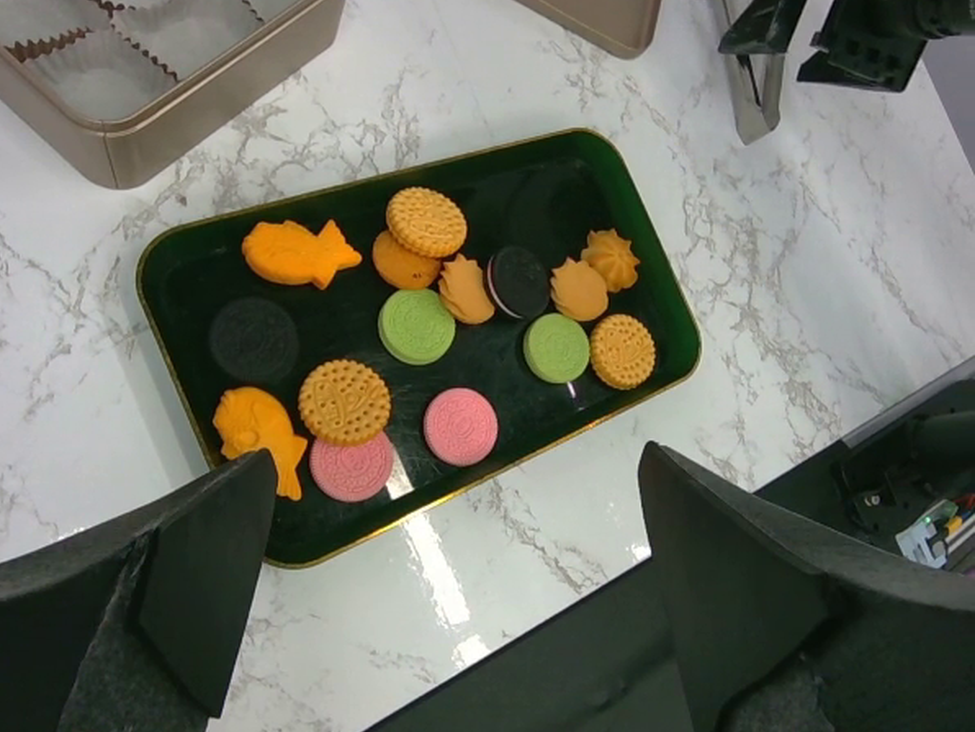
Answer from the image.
Question: Measuring x from the photo's centre, increasing to the right, is the round black cookie at [252, 341]'s horizontal error positive or negative?
Answer: negative

Question: Suppose a fan blew on the round black cookie at [252, 341] from the side that faces the centre of the picture. Which way would it get pushed, right or left?
Answer: left

